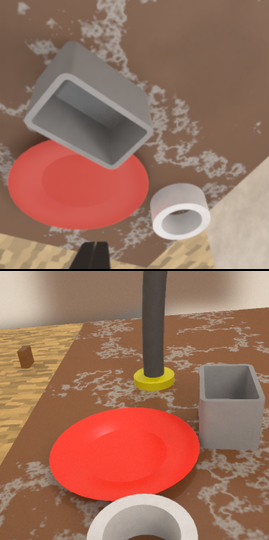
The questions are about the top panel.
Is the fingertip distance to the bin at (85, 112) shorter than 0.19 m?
No
